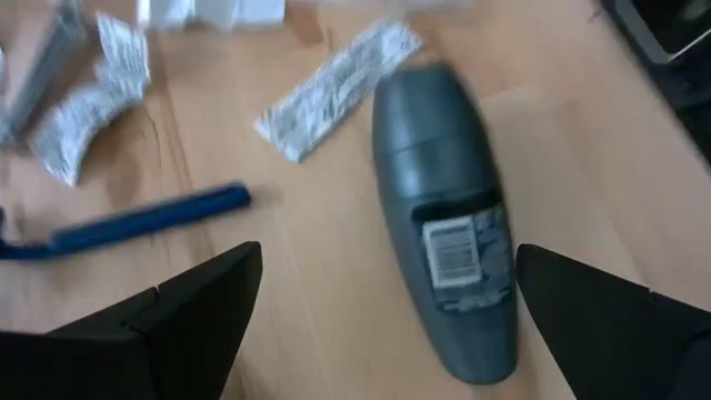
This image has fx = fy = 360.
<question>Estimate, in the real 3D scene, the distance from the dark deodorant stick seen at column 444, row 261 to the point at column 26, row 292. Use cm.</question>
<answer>About 17.3 centimetres</answer>
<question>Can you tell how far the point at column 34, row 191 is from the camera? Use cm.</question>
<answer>About 16.4 centimetres</answer>
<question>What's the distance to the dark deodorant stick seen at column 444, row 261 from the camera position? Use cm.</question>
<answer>About 11.9 centimetres</answer>
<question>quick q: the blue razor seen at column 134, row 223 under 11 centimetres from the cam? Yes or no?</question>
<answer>No</answer>
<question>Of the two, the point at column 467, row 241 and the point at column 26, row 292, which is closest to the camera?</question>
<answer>The point at column 467, row 241</answer>
